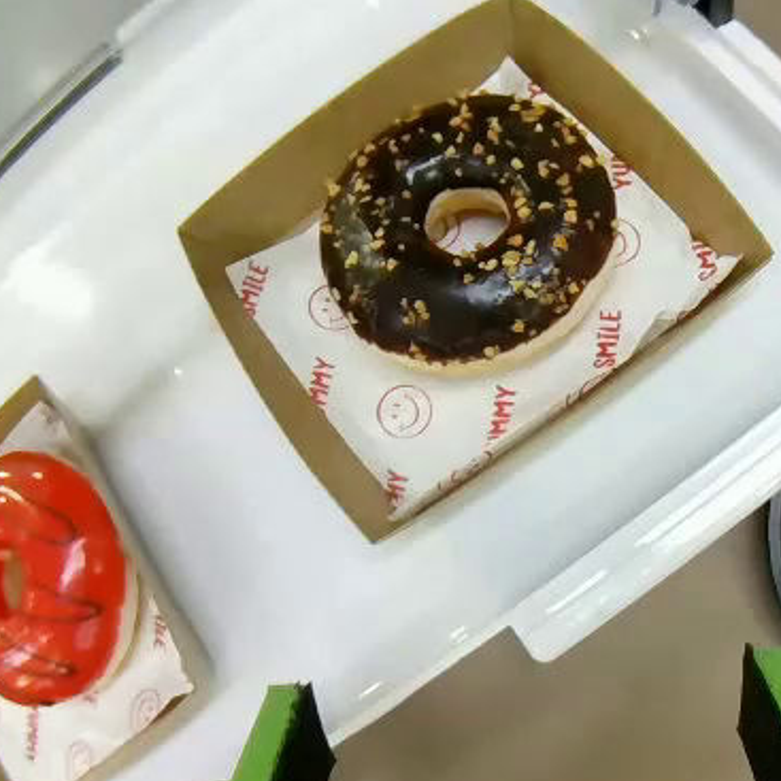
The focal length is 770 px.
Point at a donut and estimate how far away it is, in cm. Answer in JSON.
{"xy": [460, 311], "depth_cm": 22.0}
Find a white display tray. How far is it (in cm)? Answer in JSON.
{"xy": [47, 284], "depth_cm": 29.2}
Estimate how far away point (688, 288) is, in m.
0.234
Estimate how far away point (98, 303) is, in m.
0.284
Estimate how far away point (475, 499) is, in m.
0.246
